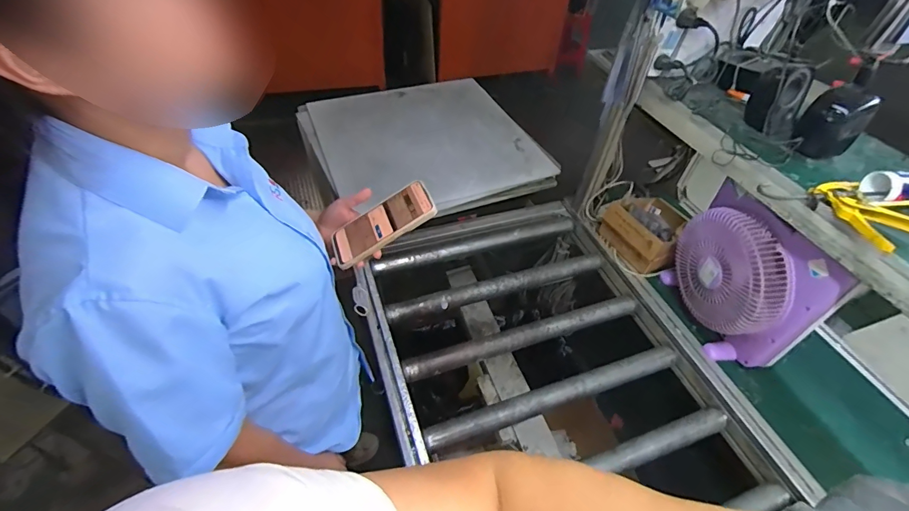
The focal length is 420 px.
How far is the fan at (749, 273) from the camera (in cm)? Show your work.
Opposite edges: (684, 225), (808, 335)
Physical size across the view ≈ 34.6 cm
Size in the image = √((808 - 684)² + (335 - 225)²) = 166 px
Distance from the camera = focal length · physical size / size in the image = 420 · 34.6 / 166 = 87.5 cm
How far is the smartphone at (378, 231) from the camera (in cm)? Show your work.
Opposite edges: (331, 259), (430, 195)
Physical size across the view ≈ 16.8 cm
Size in the image = √((430 - 331)² + (259 - 195)²) = 118 px
Distance from the camera = focal length · physical size / size in the image = 420 · 16.8 / 118 = 59.8 cm
